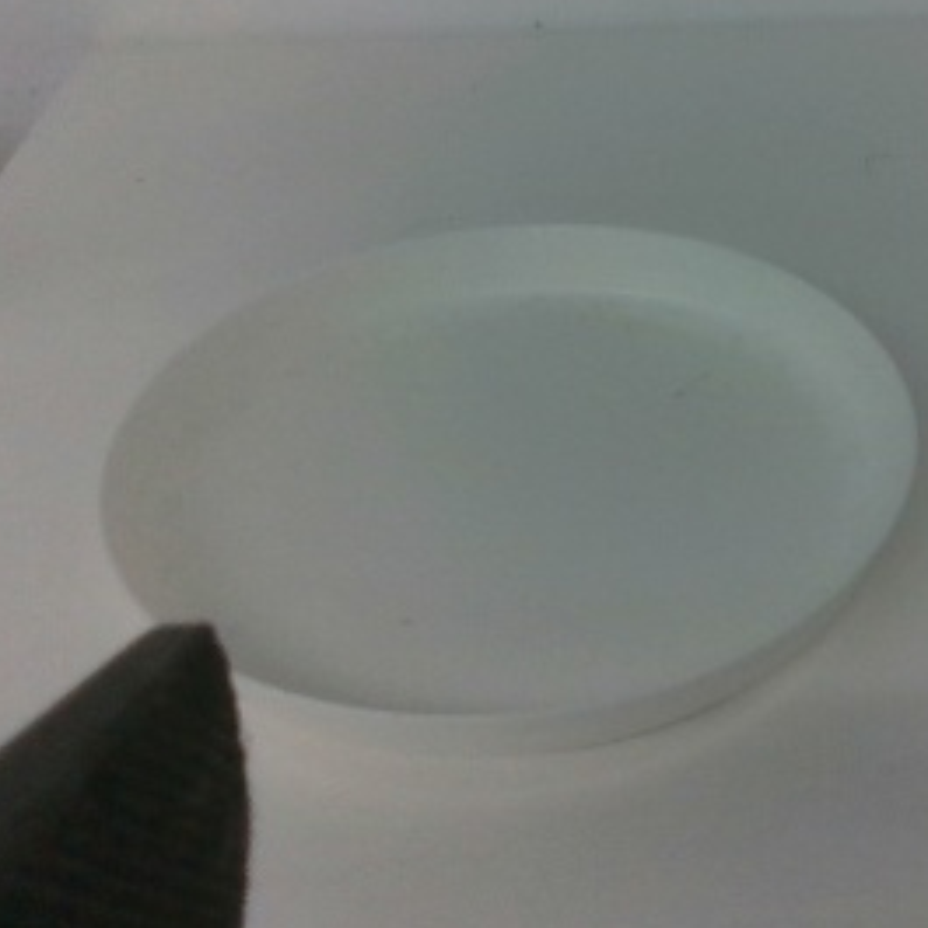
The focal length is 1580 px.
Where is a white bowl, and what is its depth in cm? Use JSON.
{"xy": [516, 471], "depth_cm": 37.9}
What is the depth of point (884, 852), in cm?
28.5
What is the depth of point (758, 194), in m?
0.503
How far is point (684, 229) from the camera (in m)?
0.486
